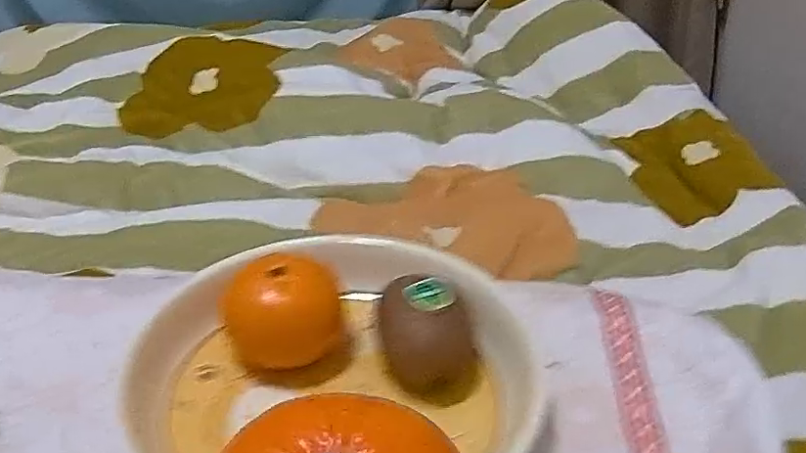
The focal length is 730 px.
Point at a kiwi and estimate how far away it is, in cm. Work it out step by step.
Pixel: (426, 332)
Edges: (407, 277), (443, 389)
Apparent size = sqrt((443 - 407)**2 + (389 - 277)**2) = 118 px
True size ~ 5.8 cm
Depth = focal length * true size / apparent size = 730 * 5.8 / 118 = 35.9 cm
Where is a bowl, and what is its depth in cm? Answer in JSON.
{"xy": [527, 402], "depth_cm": 31.5}
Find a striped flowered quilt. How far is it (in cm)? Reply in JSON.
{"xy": [229, 148], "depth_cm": 91.9}
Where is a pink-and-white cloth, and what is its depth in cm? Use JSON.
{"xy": [53, 324], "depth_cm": 42.0}
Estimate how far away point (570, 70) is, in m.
1.027
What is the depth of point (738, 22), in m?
1.184
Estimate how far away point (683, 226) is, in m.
0.757
